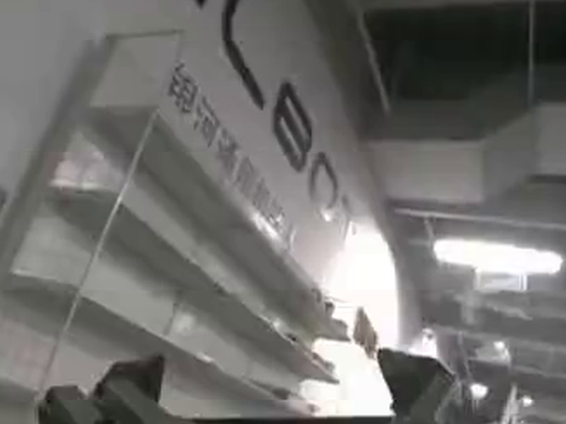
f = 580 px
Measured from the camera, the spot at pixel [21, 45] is 1.95 metres away.
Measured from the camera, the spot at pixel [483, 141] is 5.34 metres away.
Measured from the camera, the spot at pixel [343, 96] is 4.77 metres away.
